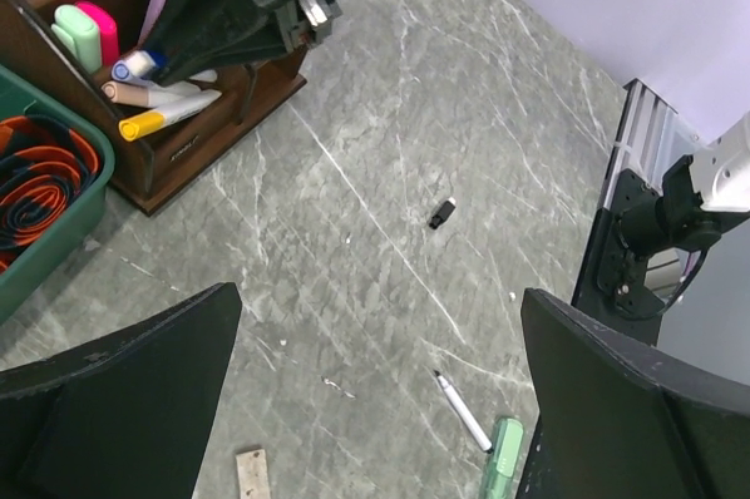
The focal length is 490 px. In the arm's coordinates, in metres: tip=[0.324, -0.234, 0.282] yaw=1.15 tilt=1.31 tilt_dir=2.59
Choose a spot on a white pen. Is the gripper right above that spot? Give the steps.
White pen: pixel (455, 399)
Where the gripper would land: (246, 386)
Error right in the picture ≈ 0.184 m
Error up in the picture ≈ -0.001 m
Picture right, in the arm's axes = (cos(yaw), sin(yaw)) = (cos(1.15), sin(1.15)) = (0.408, 0.913)
Picture up, in the arm's axes = (-sin(yaw), cos(yaw)) = (-0.913, 0.408)
Move = error right * picture right + error up * picture up = 0.184 * (0.408, 0.913) + (-0.001) * (-0.913, 0.408) = (0.076, 0.168) m
New position = tip + move = (0.324, -0.234) + (0.076, 0.168) = (0.400, -0.066) m
Distance to move = sqrt(0.076^2 + 0.168^2) = 0.184 m
Lined up (within 0.02 m)? 0.184 >= 0.02, so no
